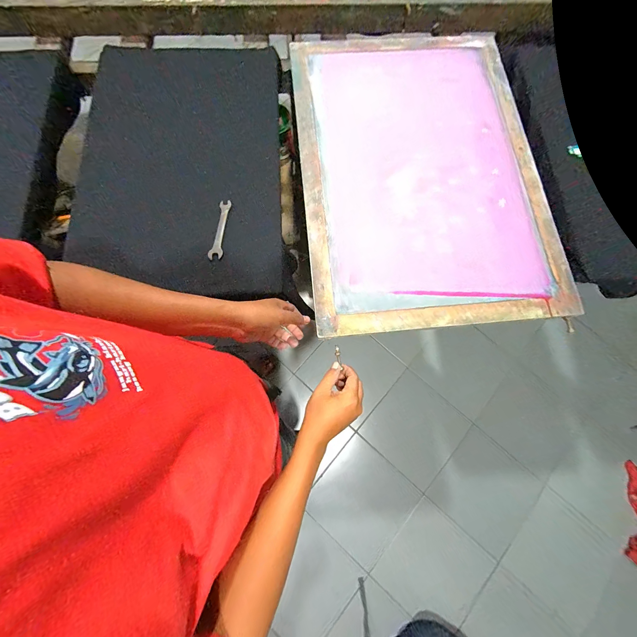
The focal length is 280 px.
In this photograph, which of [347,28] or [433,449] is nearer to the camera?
[347,28]

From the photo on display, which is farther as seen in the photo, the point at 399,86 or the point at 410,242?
the point at 399,86

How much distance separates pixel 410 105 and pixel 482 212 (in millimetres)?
274

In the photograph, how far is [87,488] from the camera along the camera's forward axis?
0.165 meters

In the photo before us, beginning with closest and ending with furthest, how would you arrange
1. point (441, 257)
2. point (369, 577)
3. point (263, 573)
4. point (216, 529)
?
1. point (216, 529)
2. point (263, 573)
3. point (441, 257)
4. point (369, 577)

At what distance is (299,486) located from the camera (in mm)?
383

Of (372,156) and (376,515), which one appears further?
(376,515)

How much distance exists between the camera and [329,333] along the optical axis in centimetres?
47.0

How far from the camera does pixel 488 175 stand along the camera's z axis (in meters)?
0.544

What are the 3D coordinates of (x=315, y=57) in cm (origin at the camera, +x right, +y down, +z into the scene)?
(-0.6, -57.0, 60.6)

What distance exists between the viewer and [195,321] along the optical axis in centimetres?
37.8

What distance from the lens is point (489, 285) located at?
19.47 inches

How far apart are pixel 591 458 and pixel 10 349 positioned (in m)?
2.279

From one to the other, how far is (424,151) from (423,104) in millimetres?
111

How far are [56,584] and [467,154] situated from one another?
753 millimetres

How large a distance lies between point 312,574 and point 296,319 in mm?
1413

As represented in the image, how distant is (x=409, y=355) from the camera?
142.1 centimetres

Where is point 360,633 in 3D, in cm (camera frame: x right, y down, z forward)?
(16.8, 125.4, 110.7)

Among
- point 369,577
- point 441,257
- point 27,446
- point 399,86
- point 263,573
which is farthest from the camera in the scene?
point 369,577

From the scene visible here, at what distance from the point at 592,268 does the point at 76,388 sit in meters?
0.911

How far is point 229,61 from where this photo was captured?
2.232 ft

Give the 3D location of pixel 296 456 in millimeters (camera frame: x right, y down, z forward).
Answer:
(-32, 197, 397)

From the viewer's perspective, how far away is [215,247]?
0.518m
